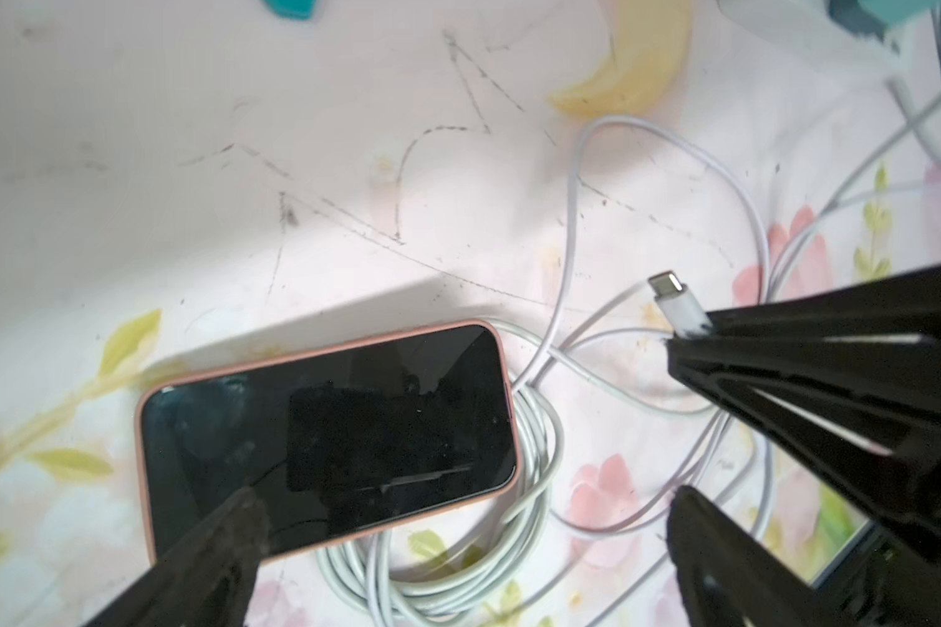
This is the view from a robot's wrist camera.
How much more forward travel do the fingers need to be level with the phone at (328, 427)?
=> 6.6 centimetres
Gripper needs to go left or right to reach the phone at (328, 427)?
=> left
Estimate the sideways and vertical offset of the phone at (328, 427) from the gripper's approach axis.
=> 5.7 centimetres left; 4.4 centimetres down
